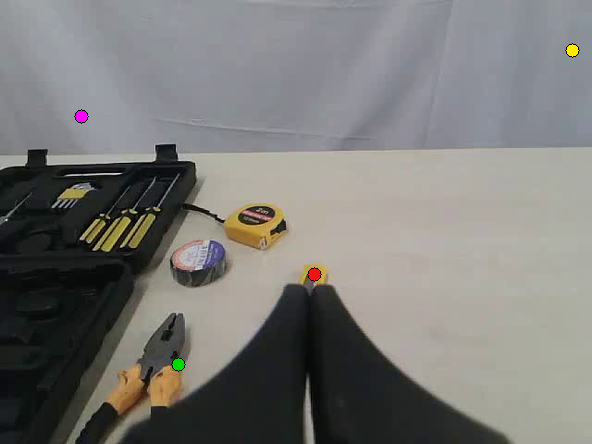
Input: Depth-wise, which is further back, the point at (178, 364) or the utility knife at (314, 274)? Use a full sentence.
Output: As for the point at (178, 364) and the utility knife at (314, 274), the farther away is the utility knife at (314, 274).
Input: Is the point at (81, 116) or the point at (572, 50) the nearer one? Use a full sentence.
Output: Depth-wise, of the point at (81, 116) and the point at (572, 50), the nearer is the point at (572, 50).
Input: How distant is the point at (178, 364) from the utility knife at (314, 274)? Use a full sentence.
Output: The utility knife at (314, 274) and the point at (178, 364) sit about 147 mm from each other.
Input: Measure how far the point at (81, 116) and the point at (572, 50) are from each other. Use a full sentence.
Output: The 3D distance between the point at (81, 116) and the point at (572, 50) comes to 1057 mm.
